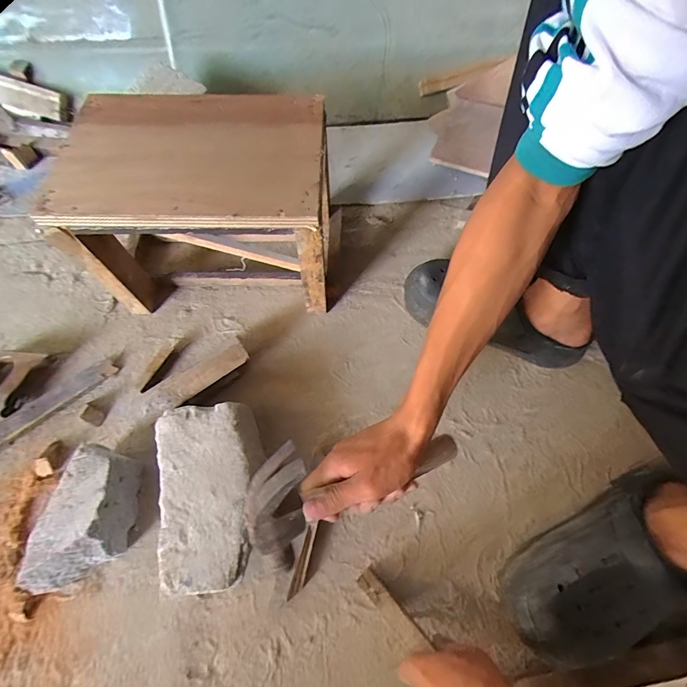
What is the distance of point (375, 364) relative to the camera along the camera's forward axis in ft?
1.848

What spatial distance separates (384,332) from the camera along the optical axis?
0.588 m

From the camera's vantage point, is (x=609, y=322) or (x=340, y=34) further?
(x=340, y=34)

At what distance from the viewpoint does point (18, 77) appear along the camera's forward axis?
0.694m

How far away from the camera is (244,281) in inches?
24.03

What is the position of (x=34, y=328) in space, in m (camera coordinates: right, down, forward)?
(-0.490, -0.024, 0.585)

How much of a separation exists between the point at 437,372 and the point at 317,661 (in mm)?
351

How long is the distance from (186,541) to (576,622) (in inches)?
15.95

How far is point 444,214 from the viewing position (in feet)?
2.284

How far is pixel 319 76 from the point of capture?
0.769 m

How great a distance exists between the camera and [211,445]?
0.442 metres

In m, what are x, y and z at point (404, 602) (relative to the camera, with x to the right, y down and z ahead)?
(0.071, 0.299, 0.427)

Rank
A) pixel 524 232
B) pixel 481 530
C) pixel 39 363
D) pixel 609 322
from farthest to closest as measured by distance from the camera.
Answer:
pixel 39 363 → pixel 481 530 → pixel 609 322 → pixel 524 232

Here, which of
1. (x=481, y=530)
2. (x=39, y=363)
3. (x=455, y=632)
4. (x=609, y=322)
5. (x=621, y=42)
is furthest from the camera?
(x=39, y=363)

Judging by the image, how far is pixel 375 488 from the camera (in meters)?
0.309

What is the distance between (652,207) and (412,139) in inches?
21.73

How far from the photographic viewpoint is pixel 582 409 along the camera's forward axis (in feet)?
1.743

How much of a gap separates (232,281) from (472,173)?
49.2 cm

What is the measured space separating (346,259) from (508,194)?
14.08 inches

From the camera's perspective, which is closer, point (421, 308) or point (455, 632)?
point (455, 632)

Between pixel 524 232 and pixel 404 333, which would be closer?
pixel 524 232

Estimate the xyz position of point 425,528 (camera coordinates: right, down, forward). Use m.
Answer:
(0.103, 0.232, 0.463)

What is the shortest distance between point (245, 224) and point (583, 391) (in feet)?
1.711
